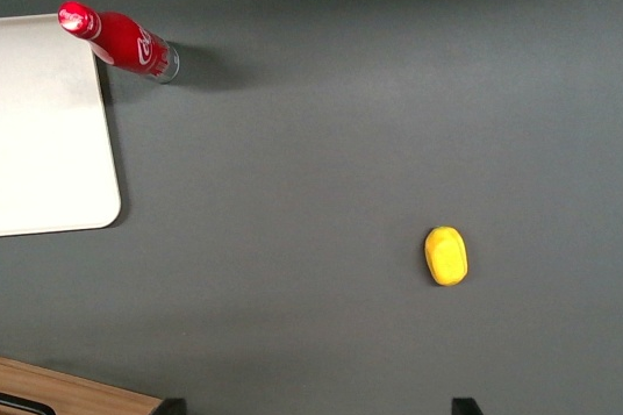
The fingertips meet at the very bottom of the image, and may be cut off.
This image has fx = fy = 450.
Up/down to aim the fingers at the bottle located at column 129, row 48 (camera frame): up
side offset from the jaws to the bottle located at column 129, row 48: left 8.0 inches
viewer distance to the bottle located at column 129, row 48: 17.3 inches
